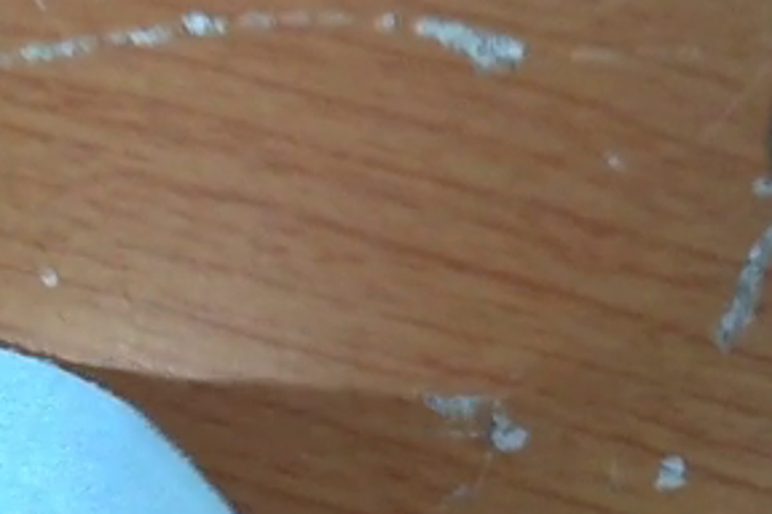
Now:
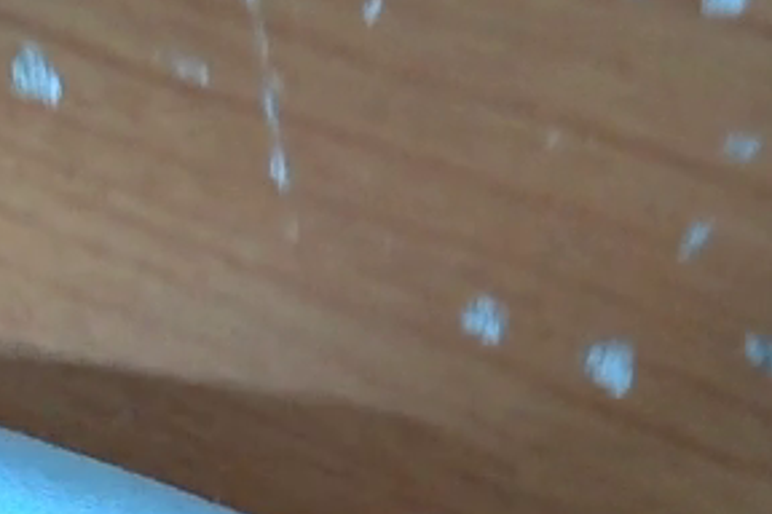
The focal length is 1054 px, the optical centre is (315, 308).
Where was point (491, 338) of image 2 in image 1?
out of view
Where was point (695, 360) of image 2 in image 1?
out of view
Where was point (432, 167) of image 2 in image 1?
out of view
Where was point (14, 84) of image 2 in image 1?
out of view
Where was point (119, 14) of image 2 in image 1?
out of view
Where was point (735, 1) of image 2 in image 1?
out of view
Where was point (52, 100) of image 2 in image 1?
out of view
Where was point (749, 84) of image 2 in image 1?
out of view
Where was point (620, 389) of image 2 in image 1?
out of view
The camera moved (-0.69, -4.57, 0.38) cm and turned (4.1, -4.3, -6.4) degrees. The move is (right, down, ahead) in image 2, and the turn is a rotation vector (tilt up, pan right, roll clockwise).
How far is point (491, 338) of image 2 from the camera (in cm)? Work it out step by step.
Match in image 1: out of view, so can't triangulate
Depth by eye ~ 9.9 cm
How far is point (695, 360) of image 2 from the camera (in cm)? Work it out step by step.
Match in image 1: out of view, so can't triangulate
Depth by eye ~ 9.4 cm
